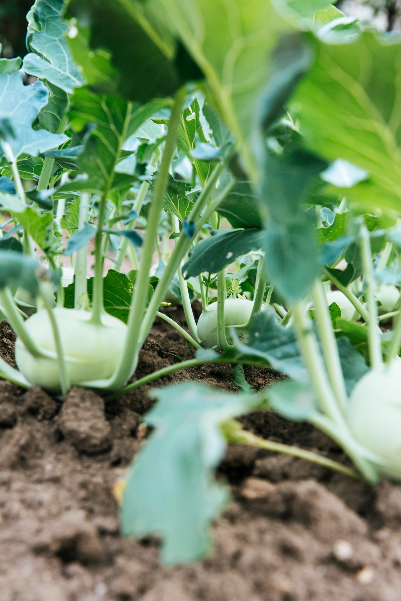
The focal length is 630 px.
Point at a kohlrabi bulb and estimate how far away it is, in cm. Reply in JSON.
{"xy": [76, 348], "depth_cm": 44.6}
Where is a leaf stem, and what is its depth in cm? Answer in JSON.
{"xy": [370, 300], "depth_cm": 42.1}
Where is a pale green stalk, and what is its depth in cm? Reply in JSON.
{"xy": [147, 254], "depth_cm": 42.0}
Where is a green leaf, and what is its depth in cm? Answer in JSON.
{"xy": [180, 469], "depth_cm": 30.6}
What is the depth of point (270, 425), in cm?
47.7
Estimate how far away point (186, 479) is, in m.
0.305
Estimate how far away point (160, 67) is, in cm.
38.0
